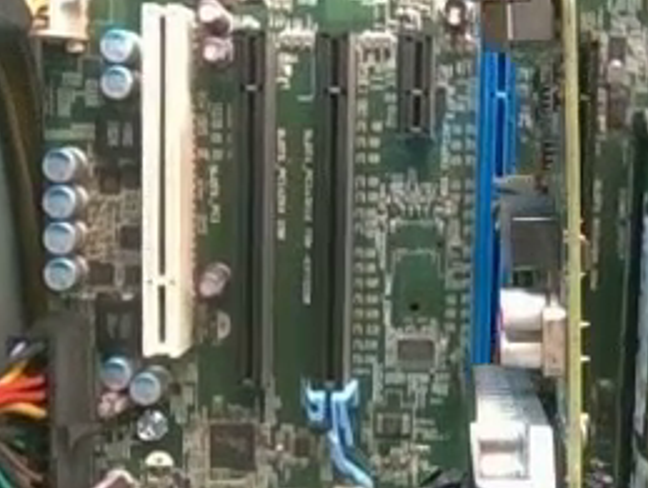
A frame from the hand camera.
- What's the distance to point 369,481 from the camera position? A rough figure will do.
- 25 centimeters.
- What depth does the camera see point 389,314 at? A rough figure will do.
- About 26 centimeters from the camera.
- Report the point-to-point distance between point 108,466 and point 123,136. A rough figure will do.
- Close to 9 centimeters.
- what depth is point 123,136 at
A rough figure will do.
- 26 centimeters or so.
